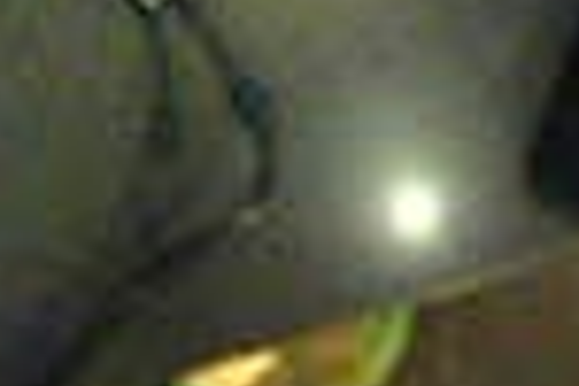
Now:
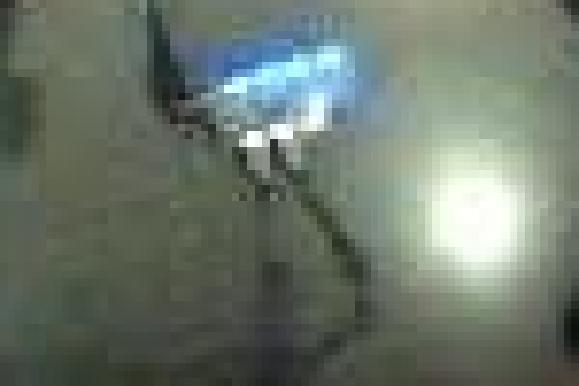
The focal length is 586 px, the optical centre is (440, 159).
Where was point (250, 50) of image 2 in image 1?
out of view
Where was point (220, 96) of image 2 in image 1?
out of view
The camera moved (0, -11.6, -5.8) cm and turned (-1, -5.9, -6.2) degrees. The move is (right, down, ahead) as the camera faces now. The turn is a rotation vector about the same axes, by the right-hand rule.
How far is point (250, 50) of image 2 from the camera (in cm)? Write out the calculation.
In image 1: out of view, so can't triangulate
Depth by eye ≈ 37.4 cm
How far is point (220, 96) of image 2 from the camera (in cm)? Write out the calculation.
In image 1: out of view, so can't triangulate
Depth by eye ≈ 34.5 cm
